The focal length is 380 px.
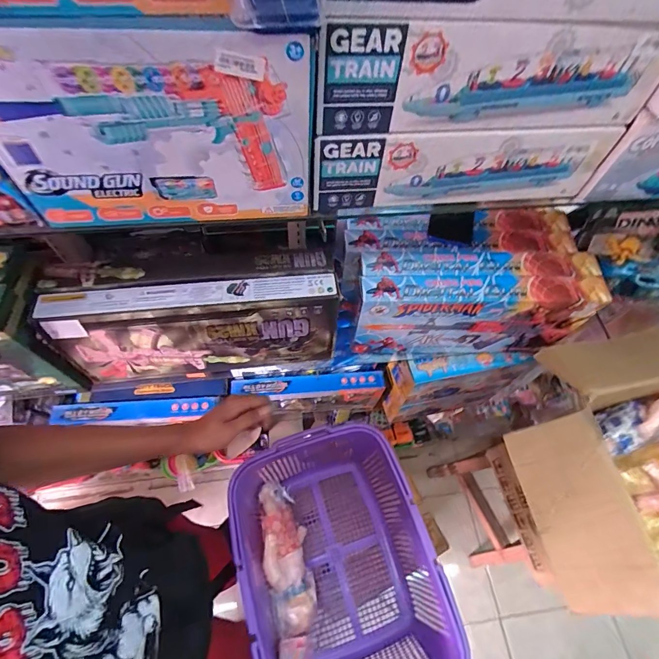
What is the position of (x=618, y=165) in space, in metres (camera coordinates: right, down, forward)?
(0.288, -0.164, 0.376)

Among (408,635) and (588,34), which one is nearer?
(588,34)

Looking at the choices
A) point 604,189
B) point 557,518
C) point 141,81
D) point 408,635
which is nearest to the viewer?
point 141,81

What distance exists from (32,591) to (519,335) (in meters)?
0.74

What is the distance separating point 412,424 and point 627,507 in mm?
849

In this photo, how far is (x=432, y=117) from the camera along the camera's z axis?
318 millimetres

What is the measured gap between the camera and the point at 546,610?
122.4cm

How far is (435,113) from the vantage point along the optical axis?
314 mm

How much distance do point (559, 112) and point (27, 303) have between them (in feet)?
2.22

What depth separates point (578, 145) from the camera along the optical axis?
35.9 centimetres

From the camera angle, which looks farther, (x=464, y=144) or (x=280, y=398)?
(x=280, y=398)

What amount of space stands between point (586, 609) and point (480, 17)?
703 mm

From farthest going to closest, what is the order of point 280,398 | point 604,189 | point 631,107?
1. point 280,398
2. point 604,189
3. point 631,107

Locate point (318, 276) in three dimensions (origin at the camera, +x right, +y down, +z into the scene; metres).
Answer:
(-0.017, -0.083, 0.591)

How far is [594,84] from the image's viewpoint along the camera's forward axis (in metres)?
0.31

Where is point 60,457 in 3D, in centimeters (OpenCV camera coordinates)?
(-34.0, 16.1, 47.6)

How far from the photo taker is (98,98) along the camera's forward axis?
0.27 metres

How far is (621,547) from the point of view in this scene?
50.0 cm

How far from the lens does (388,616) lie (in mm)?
707

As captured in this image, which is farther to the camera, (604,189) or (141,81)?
(604,189)

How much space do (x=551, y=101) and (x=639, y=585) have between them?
585 mm

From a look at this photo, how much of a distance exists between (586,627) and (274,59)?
5.499 feet

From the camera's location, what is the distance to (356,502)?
31.68 inches
